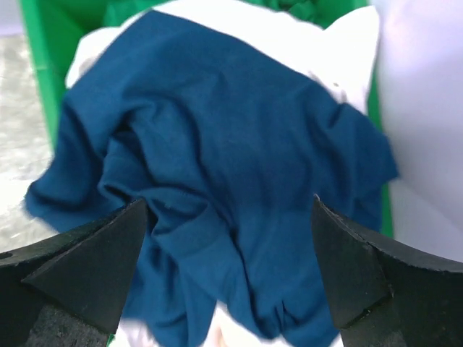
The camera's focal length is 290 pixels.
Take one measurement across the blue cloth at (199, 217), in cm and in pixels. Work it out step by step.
Physical size ≈ 21.8 cm
Endpoints: (153, 332), (265, 56)
Size in pixels = √((265 - 153)² + (332 - 56)²) = 298 px
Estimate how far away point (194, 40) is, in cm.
18.3
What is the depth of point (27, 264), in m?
0.068
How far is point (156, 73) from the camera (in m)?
0.179
